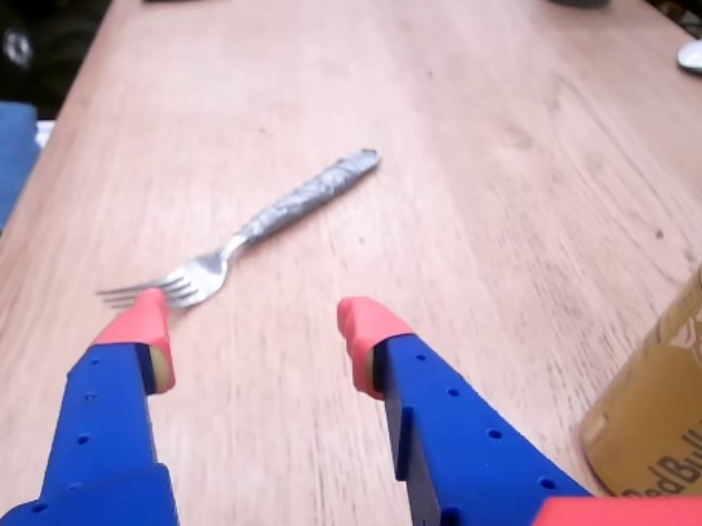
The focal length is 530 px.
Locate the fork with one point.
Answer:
(253, 226)

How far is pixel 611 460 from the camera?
0.677 ft

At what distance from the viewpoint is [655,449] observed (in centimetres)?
18.8

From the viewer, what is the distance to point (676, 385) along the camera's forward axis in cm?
17.5

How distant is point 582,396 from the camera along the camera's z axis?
0.246 meters

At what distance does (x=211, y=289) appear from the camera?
271 millimetres

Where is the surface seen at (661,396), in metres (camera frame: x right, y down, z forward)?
(0.097, 0.042, 0.181)

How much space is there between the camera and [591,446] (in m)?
0.216

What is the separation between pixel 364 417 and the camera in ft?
0.747

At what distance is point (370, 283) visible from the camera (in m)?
0.286
